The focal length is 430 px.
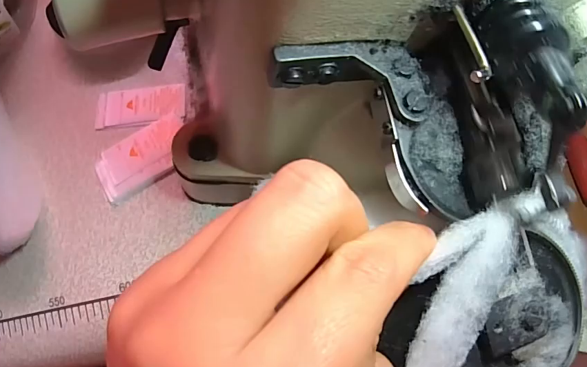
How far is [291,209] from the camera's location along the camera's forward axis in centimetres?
8.3

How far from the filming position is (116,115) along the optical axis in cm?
27.2

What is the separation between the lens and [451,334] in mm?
105

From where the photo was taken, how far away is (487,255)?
0.364ft

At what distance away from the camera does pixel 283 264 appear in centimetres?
8.0

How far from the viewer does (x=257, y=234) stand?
3.14 inches

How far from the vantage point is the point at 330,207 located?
0.280 ft

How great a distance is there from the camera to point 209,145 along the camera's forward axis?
21.4 cm

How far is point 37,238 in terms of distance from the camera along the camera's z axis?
0.789ft
